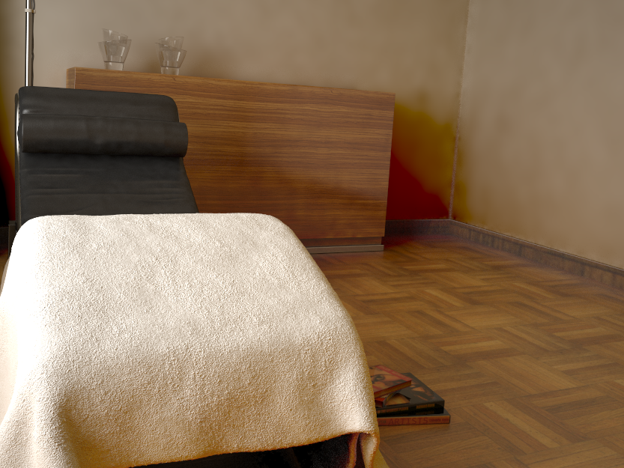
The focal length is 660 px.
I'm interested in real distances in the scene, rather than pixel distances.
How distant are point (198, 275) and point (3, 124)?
7.76ft

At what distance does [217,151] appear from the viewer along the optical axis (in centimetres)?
326

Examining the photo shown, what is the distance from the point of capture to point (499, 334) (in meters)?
2.47

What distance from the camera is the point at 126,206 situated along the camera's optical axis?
2.22 metres

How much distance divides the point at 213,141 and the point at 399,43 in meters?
1.52

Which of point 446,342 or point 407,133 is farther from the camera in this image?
point 407,133

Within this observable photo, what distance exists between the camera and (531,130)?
3774 mm

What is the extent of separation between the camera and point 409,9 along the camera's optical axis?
13.3 ft

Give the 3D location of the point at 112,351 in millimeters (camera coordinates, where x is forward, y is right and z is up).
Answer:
(1122, -331, -194)

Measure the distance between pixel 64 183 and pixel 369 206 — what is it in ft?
6.12

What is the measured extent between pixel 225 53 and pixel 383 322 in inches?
74.0

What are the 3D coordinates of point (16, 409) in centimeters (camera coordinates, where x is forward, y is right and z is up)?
(108, -47, -28)

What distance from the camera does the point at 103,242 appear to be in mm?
1361

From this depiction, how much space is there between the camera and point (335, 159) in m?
3.54

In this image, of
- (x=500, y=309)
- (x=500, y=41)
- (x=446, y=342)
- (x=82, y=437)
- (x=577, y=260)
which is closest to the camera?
(x=82, y=437)

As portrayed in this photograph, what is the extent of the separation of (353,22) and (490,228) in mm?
1524

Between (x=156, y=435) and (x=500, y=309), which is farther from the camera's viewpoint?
(x=500, y=309)

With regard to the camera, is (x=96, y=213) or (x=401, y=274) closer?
(x=96, y=213)

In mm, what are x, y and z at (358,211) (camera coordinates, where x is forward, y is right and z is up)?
(3665, 258, 126)

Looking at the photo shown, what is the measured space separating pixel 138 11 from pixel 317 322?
8.63ft

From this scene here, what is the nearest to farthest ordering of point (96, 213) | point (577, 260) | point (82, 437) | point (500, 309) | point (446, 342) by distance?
1. point (82, 437)
2. point (96, 213)
3. point (446, 342)
4. point (500, 309)
5. point (577, 260)

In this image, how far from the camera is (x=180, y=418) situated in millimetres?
1132

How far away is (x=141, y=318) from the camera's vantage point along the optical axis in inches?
47.2
